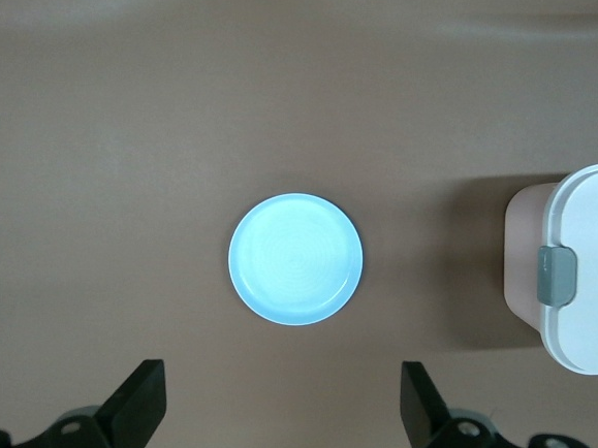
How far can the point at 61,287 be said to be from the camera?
57.3cm

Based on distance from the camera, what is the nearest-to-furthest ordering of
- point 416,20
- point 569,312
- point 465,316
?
point 569,312 → point 416,20 → point 465,316

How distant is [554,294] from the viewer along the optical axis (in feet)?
1.380

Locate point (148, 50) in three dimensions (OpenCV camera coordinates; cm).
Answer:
(-20.3, -23.4, 54.4)

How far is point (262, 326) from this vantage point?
0.582 m

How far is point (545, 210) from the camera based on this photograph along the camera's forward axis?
16.84 inches

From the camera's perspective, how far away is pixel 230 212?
0.566 metres

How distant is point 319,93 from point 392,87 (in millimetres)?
102

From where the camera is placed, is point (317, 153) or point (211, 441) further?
point (211, 441)

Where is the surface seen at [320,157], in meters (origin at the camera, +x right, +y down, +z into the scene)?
(0.031, -0.093, 0.561)

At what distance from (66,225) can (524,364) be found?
0.702 m

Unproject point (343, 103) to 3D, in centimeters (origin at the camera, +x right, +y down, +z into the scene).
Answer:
(6.2, -16.6, 55.4)

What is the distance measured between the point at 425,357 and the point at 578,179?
32.1 cm

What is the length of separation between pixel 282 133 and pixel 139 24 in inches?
9.36

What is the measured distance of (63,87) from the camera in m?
0.548

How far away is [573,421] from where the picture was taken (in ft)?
1.974

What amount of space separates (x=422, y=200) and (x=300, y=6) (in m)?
0.314

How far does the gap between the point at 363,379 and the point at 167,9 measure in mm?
587

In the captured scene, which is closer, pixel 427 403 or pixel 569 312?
pixel 427 403

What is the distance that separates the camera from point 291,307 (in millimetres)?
574

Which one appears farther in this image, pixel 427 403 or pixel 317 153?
pixel 317 153

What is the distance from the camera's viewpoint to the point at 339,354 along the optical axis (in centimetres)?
58.7

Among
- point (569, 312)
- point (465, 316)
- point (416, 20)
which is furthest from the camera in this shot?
point (465, 316)
